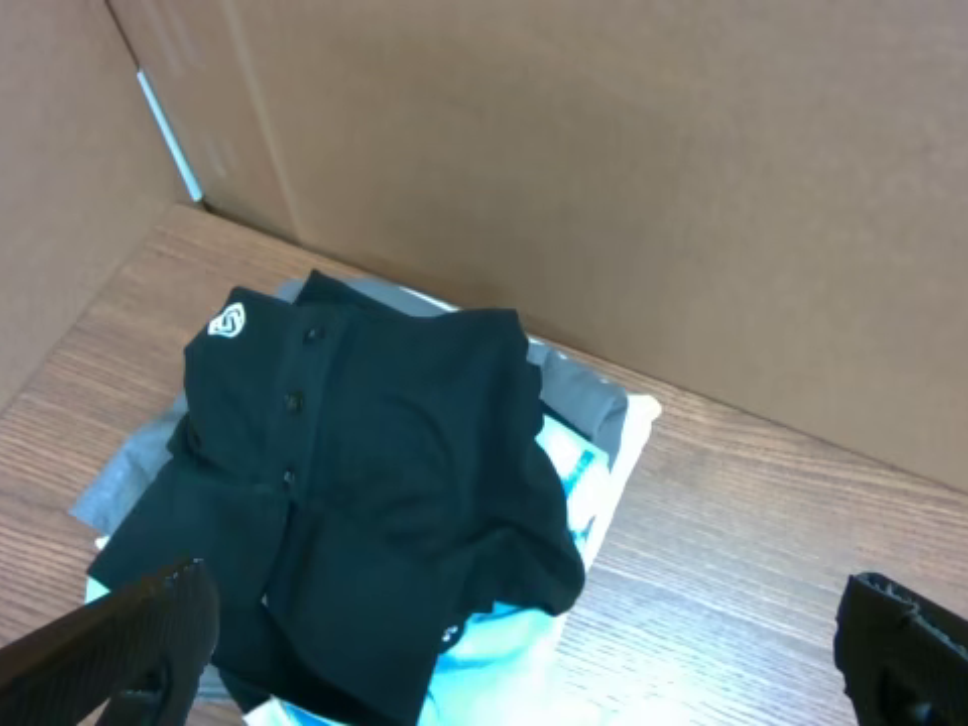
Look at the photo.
[request] The black cloth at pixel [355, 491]: still ahead of the fingertips after they advance 9.8 cm in the direction they face?
[reply] Yes
[request] How far sideways must you move the gripper to be aligned with the black cloth (cm)? No need to be exact.
[reply] Left 9 cm
